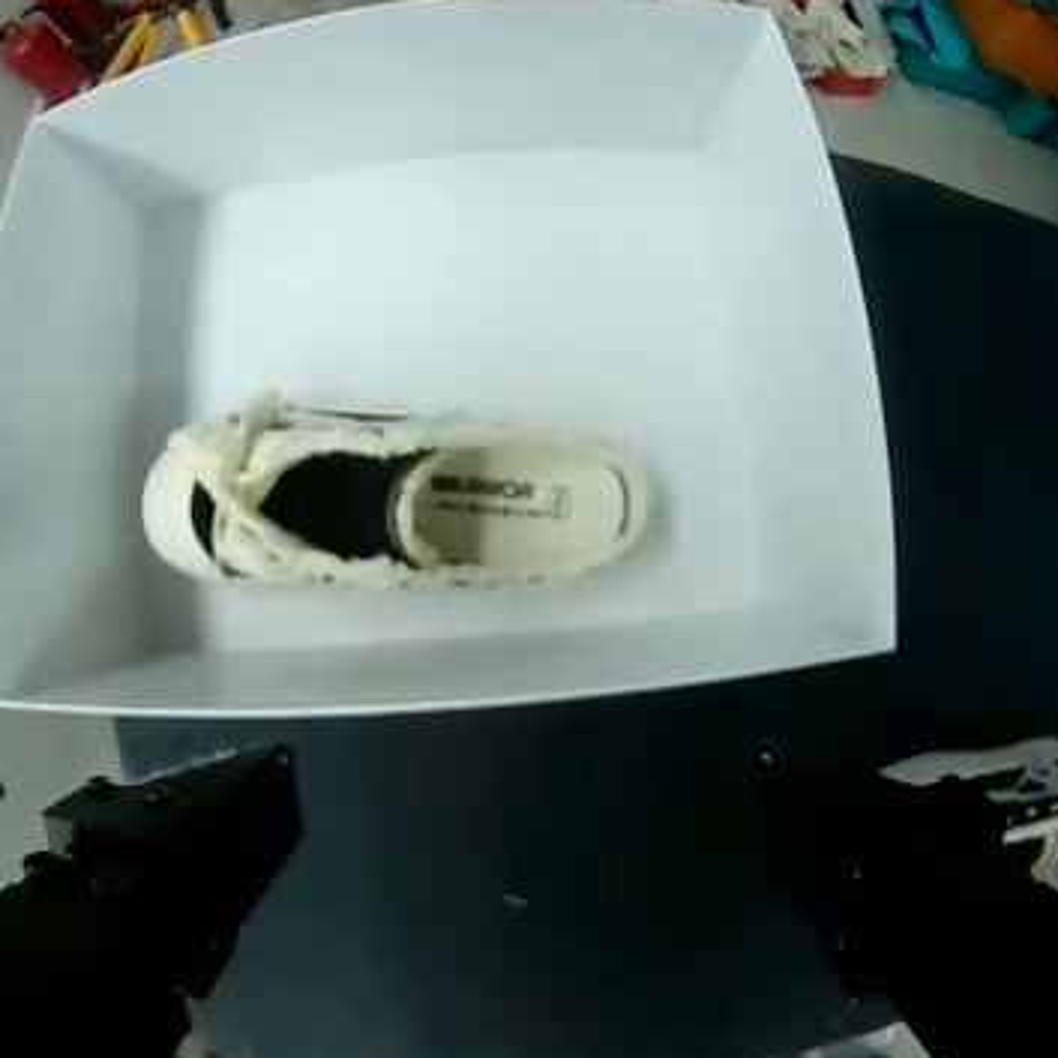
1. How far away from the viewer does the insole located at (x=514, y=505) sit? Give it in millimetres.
317
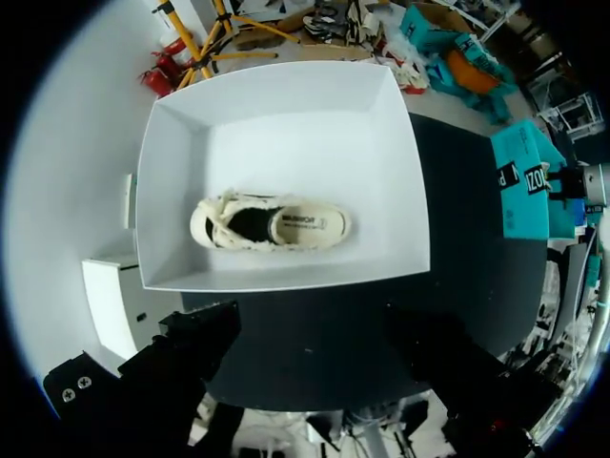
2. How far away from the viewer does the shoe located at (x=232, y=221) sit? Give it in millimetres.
282
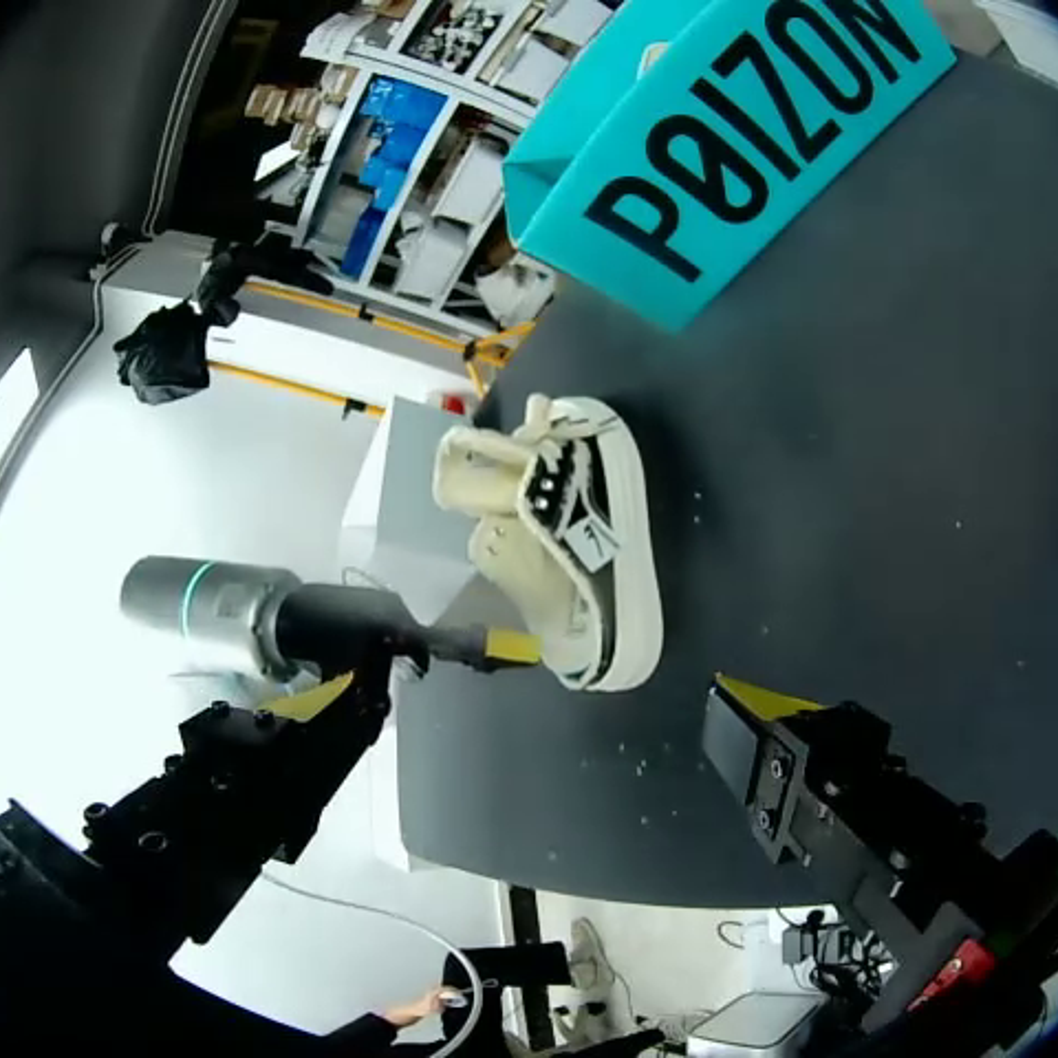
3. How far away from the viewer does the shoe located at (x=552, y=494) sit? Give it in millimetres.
309
